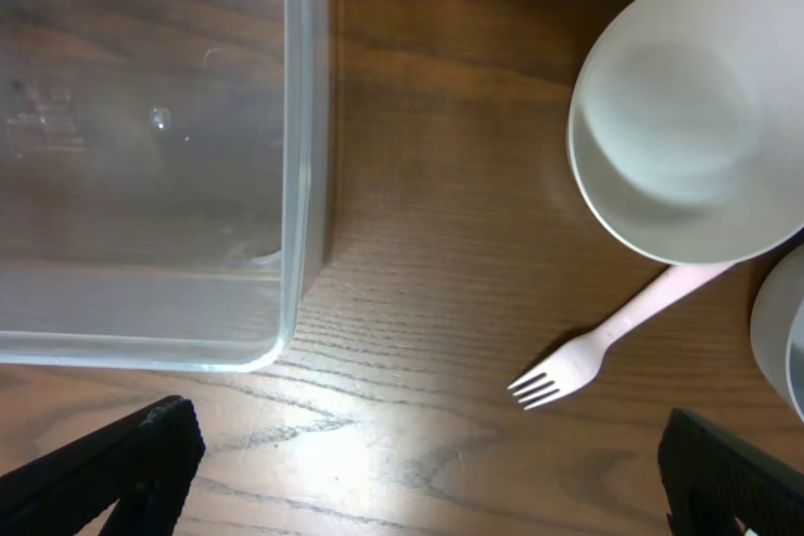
Q: How far does the white utensil at column 568, row 369 sit to either side of the jaws?
A: Taken left-right from the claw, the white utensil at column 568, row 369 is located 7.7 cm right.
Q: The white utensil at column 568, row 369 — depth?
A: The white utensil at column 568, row 369 is at a depth of 26.0 cm.
